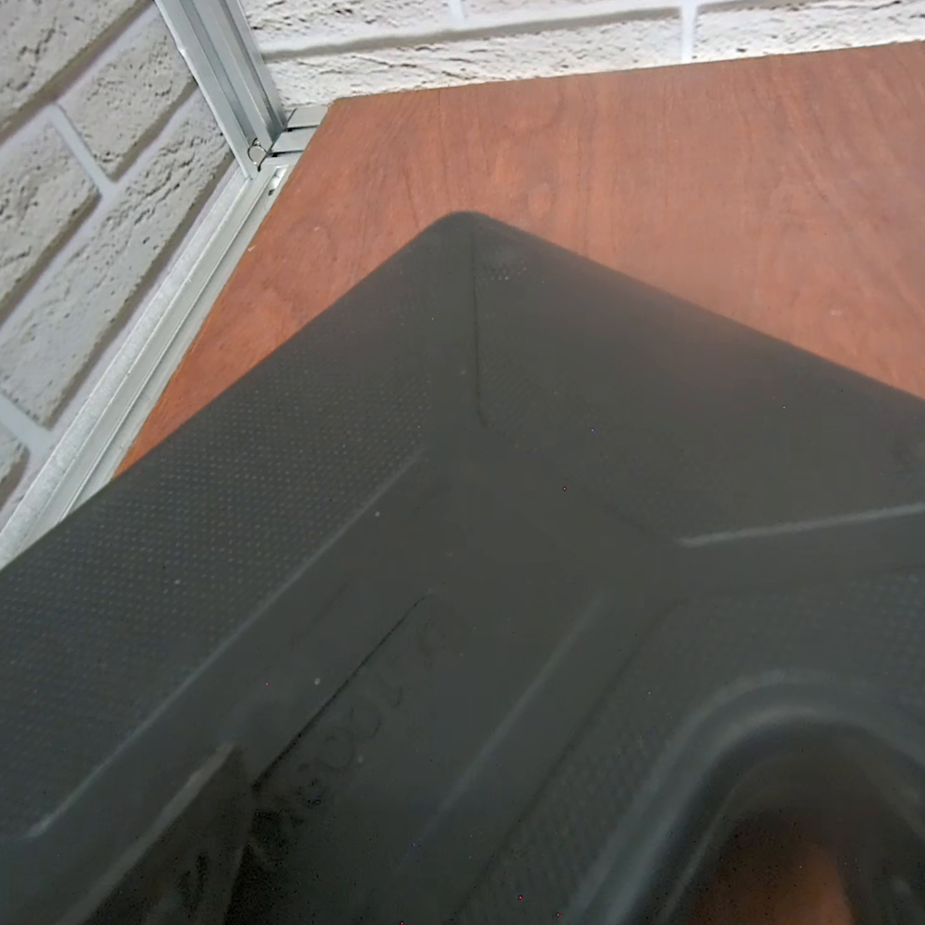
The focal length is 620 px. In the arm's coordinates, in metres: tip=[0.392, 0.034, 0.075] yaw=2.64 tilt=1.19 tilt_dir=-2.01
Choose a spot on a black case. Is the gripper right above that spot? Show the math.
Black case: pixel (503, 607)
Going straight down, the gripper lands at: (545, 764)
Error right in the picture ≈ -0.007 m
Error up in the picture ≈ 0.023 m
Picture right, in the arm's axes = (cos(yaw), sin(yaw)) = (cos(2.64), sin(2.64)) = (-0.877, 0.481)
Picture up, in the arm's axes = (-sin(yaw), cos(yaw)) = (-0.481, -0.877)
Move = error right · picture right + error up · picture up = -0.007 · (-0.877, 0.481) + 0.023 · (-0.481, -0.877) = (-0.005, -0.024) m
Goal = tip + move = (0.392, 0.034) + (-0.005, -0.024) = (0.387, 0.010) m
Distance to move = √((-0.005)² + (-0.024)²) = 0.025 m
Lined up (within 0.02 m)? 0.025 ≥ 0.02, so no
